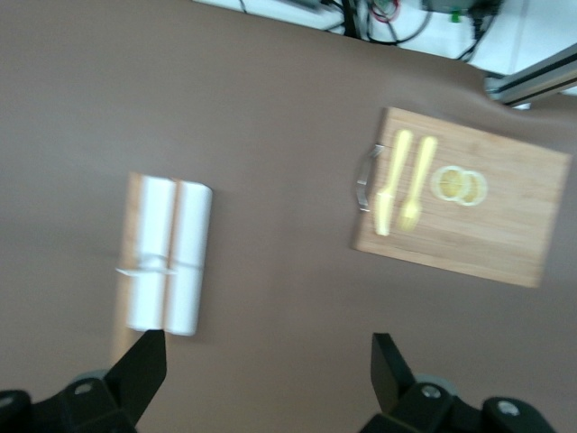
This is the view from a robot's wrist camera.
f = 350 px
the board at pixel (469, 207) compared to the tray at pixel (167, 253), nearer: The tray.
point (559, 406) camera distance: 632 mm.
point (215, 107) camera depth: 549 mm.
camera range to point (420, 404): 98 mm.
depth to point (194, 85): 543 mm.
point (394, 206) range from camera: 571 mm.
Distance (the board at pixel (469, 207), the tray at pixel (167, 253)): 483 mm.
